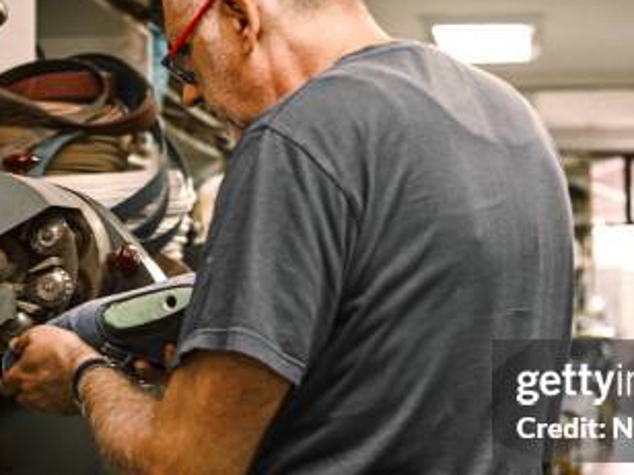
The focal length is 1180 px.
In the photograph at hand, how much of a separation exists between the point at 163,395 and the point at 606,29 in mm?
6654

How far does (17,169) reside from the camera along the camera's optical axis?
1965 mm

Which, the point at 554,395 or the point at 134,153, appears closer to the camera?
the point at 554,395

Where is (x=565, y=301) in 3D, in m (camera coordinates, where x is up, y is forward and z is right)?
(-0.07, 1.24, 0.26)

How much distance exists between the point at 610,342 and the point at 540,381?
97cm

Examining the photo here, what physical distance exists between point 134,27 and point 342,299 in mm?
2635

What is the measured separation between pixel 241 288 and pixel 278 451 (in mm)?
185

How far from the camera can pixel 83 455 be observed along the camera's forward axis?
1.73 metres

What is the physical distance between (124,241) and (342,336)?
26.6 inches

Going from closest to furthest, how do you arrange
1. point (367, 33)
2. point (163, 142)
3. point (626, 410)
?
point (367, 33)
point (626, 410)
point (163, 142)

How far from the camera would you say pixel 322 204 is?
105 centimetres

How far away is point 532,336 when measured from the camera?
1.18 m

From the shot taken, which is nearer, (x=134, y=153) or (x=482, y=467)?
(x=482, y=467)

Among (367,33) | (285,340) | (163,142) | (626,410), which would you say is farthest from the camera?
(163,142)

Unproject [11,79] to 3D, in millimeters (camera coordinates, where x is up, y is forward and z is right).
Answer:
(307, 2340, -593)

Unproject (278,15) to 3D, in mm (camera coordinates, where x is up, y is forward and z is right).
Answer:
(234, 1256, -40)

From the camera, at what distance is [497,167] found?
1146 mm

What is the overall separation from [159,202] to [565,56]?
6.07 metres

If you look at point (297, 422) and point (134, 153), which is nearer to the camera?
point (297, 422)

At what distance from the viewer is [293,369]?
1031mm

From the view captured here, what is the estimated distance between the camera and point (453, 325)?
111 centimetres

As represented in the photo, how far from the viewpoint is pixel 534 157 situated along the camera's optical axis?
1.20m

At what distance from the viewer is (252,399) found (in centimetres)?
104
